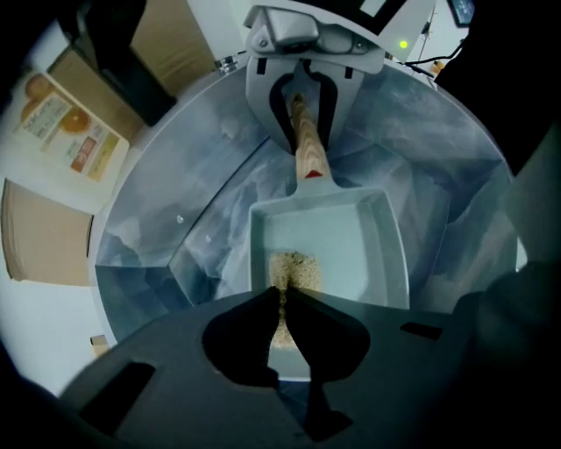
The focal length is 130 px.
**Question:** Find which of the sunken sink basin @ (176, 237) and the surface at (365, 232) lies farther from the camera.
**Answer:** The sunken sink basin @ (176, 237).

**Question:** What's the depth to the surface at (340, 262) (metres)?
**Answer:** Approx. 0.149 metres.

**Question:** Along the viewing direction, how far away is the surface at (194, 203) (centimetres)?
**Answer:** Approx. 18.5 centimetres.

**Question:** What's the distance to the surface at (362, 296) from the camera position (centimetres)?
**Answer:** Approx. 13.1 centimetres.

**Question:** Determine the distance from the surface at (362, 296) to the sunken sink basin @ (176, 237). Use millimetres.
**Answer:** Approx. 287 millimetres.

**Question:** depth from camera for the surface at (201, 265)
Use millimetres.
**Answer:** Approx. 190 millimetres.

